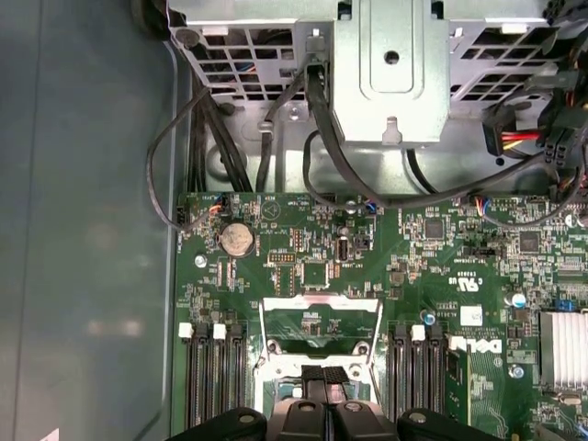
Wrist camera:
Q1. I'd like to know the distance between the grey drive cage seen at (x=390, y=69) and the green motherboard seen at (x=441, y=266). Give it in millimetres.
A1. 128 mm

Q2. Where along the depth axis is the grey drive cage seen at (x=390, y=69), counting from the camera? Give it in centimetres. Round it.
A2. 15 cm

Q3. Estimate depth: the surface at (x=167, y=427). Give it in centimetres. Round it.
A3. 22 cm

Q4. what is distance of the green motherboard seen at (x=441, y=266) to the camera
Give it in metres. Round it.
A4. 0.22 m

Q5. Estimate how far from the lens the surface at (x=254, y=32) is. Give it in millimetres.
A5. 166 mm

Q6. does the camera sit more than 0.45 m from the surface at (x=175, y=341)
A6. no

